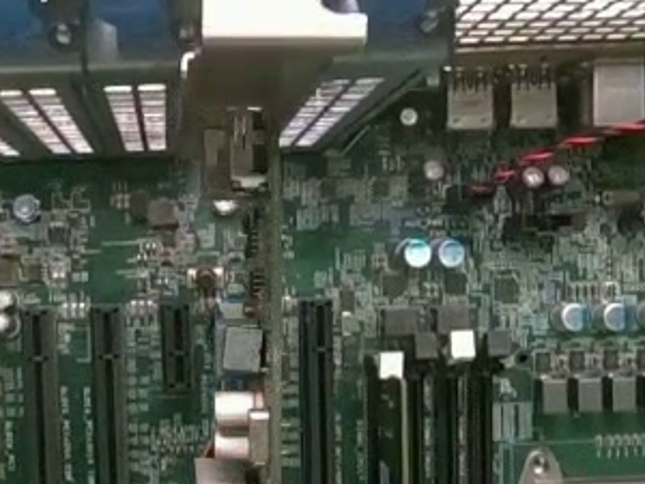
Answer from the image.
Where along the depth axis is the spot at column 87, row 145, counting from the camera?
21.9 cm
Out of the spot at column 39, row 220 and the spot at column 400, row 37, which one is the farther away?
The spot at column 39, row 220
What distance is the spot at column 480, row 63 from the camera at?
24.3 cm
What is the Euclidean distance between the spot at column 400, row 37 and the spot at column 480, row 63?
9.9 cm
What is the distance between the spot at column 583, row 209 and the spot at column 39, row 220, measured point to point?
16.2 cm
